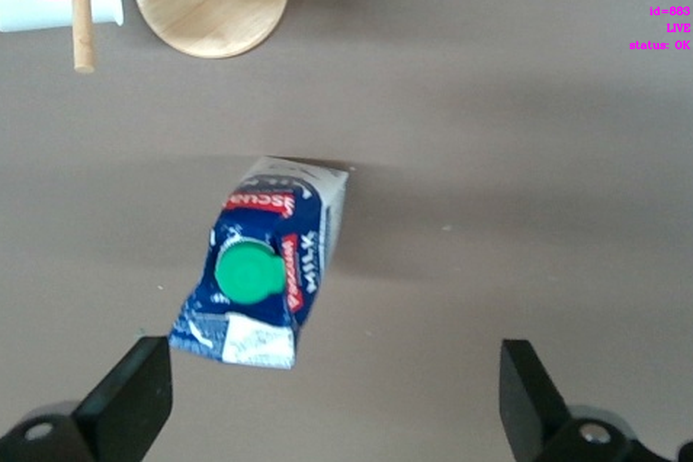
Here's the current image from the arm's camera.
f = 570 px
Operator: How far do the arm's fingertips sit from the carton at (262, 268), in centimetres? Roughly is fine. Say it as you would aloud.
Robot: Fourteen centimetres.
